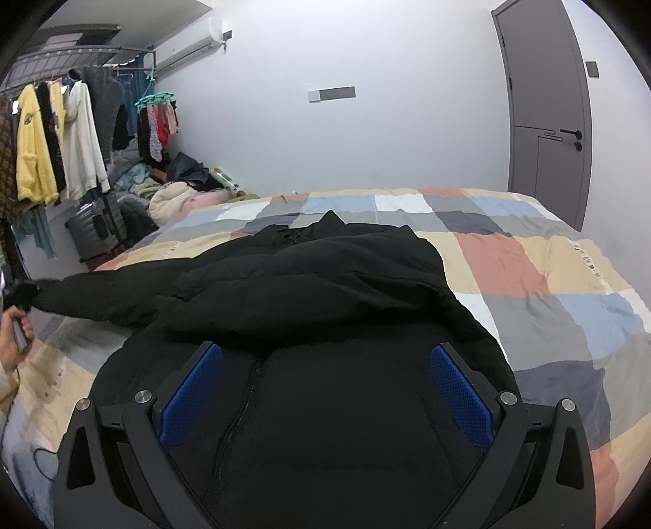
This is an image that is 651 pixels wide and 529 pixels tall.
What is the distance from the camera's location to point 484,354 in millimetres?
228

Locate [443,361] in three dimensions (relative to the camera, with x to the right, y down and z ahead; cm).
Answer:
(5.3, 3.9, 9.7)

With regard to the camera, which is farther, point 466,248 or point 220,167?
point 220,167

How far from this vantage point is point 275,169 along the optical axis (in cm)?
185.6

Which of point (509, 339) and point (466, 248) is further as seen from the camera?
point (466, 248)

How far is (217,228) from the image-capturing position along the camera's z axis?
0.828 meters

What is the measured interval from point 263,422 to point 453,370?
18.4 centimetres

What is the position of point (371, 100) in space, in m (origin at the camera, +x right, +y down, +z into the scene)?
(0.335, -1.224, 1.453)

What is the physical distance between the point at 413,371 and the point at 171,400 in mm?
238

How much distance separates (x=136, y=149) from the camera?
142.2cm

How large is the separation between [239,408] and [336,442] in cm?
10.3

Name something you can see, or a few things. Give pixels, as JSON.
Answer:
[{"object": "black sleeve", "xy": [94, 299]}]

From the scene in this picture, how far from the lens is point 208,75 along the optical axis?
4.704 feet

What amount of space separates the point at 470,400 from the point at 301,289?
9.57 inches

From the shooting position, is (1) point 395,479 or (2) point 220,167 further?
(2) point 220,167

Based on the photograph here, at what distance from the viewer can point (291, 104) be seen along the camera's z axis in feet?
5.090

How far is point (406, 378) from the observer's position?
0.768 ft

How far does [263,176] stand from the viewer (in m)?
1.898
